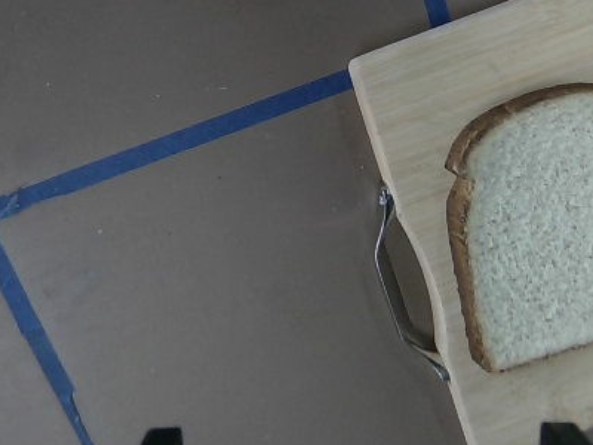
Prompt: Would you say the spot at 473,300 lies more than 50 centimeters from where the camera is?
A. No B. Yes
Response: A.

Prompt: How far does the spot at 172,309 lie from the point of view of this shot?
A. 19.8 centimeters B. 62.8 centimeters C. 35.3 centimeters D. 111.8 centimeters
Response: C.

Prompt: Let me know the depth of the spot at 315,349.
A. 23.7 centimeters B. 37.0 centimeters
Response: B.

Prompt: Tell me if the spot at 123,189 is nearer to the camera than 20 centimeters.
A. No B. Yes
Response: A.

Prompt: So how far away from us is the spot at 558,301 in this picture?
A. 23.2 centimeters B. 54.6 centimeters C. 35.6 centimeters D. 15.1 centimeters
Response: C.

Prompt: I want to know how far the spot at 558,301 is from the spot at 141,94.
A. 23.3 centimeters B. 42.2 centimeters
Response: A.

